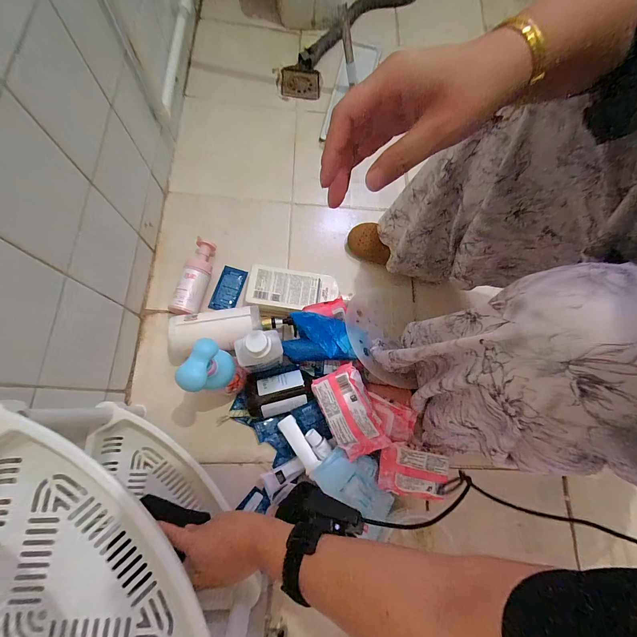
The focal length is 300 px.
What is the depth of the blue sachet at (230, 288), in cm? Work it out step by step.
Edge pixels: (235, 267), (217, 310)
True size ~ 10.1 cm
Apparent size = sqrt((235 - 217)**2 + (310 - 267)**2) = 47 px
Distance from the camera = focal length * true size / apparent size = 300 * 10.1 / 47 = 64.5 cm
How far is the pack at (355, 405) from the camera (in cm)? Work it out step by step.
Edge pixels: (331, 372), (368, 454)
True size ~ 16.1 cm
Apparent size = sqrt((368 - 331)**2 + (454 - 372)**2) = 90 px
Distance from the camera = focal length * true size / apparent size = 300 * 16.1 / 90 = 53.7 cm
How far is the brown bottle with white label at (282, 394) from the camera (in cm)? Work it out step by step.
Edge pixels: (246, 397), (311, 390)
True size ~ 12.7 cm
Apparent size = sqrt((311 - 246)**2 + (397 - 390)**2) = 65 px
Distance from the camera = focal length * true size / apparent size = 300 * 12.7 / 65 = 58.6 cm
